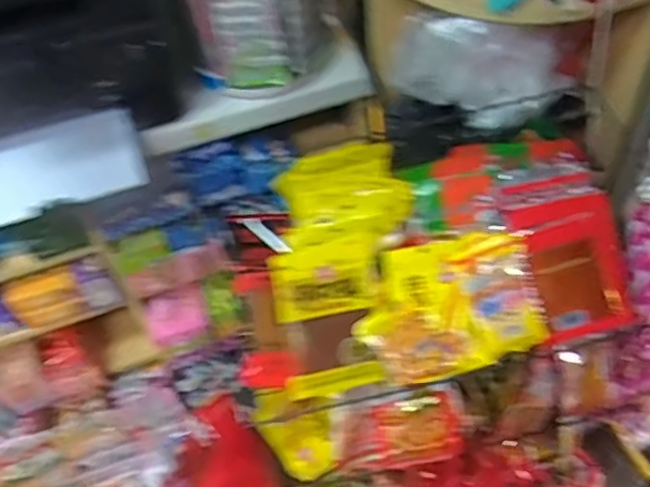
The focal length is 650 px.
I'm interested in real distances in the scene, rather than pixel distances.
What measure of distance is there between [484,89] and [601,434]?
38.59 inches

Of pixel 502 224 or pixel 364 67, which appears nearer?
pixel 502 224

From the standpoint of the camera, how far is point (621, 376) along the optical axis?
2.888 feet

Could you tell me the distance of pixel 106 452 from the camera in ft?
4.558

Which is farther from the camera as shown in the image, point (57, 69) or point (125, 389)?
point (125, 389)

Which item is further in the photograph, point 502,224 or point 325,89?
point 325,89

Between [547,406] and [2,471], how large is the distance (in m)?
1.077

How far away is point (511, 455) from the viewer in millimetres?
987

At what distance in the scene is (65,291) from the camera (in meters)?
1.078

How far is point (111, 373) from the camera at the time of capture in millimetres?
1329

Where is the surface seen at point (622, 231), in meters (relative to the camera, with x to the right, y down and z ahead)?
(0.377, -0.015, 0.803)

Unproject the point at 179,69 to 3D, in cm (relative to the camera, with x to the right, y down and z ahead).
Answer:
(-20.1, -24.2, 92.2)

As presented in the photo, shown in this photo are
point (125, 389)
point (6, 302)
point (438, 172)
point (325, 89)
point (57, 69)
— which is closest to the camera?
point (57, 69)

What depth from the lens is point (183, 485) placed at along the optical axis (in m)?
0.974

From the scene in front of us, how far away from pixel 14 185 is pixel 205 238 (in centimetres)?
34.3

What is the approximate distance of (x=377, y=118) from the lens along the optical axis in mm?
987

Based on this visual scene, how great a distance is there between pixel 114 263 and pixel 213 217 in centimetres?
17.8

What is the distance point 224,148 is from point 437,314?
40.8cm

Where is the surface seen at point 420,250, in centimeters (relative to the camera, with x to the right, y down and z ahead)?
(11.6, 0.9, 78.9)

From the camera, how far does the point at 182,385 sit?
134.4 cm

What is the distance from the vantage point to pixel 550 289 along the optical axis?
782 millimetres

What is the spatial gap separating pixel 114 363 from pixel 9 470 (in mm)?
293

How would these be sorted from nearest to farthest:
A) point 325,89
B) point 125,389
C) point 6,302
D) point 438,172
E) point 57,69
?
1. point 57,69
2. point 438,172
3. point 325,89
4. point 6,302
5. point 125,389
